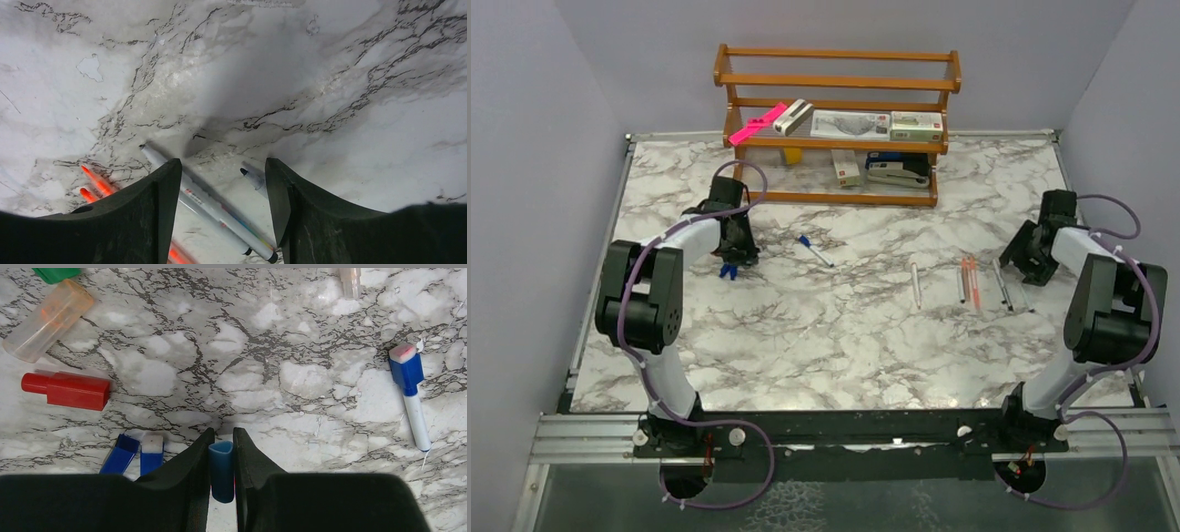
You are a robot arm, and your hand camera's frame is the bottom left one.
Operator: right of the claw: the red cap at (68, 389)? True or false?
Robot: False
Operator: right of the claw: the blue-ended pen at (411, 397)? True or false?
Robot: True
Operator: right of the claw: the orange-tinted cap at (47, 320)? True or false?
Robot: False
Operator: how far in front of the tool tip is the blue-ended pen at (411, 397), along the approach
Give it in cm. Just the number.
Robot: 2.7
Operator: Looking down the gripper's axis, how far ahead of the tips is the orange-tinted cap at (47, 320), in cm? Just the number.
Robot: 1.4
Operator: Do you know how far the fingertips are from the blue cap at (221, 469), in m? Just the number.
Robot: 0.042
